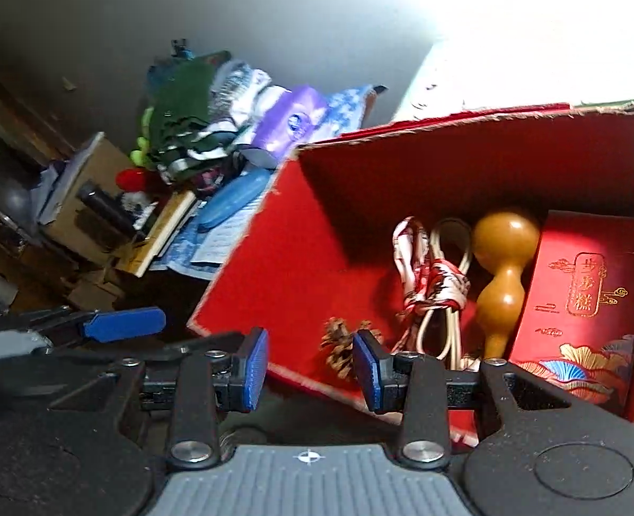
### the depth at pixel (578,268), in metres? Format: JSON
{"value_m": 0.223}

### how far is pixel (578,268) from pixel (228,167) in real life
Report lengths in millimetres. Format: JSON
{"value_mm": 690}

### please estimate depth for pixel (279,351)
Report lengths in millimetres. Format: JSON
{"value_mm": 353}

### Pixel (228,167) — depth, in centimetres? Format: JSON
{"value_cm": 78.1}

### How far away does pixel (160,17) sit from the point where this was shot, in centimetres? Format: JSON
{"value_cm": 83.0}

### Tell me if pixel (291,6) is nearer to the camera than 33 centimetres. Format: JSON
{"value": false}

